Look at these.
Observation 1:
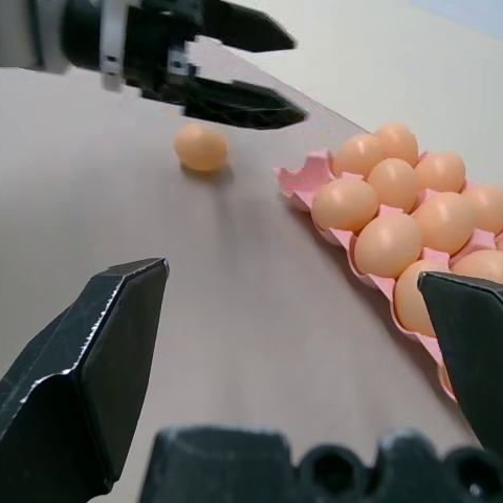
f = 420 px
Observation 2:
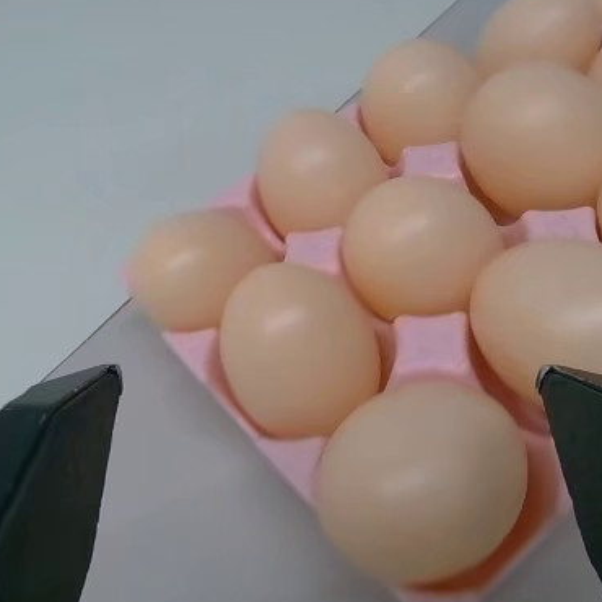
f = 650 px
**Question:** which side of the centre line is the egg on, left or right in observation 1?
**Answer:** right

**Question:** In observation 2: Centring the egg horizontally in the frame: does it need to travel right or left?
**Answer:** left

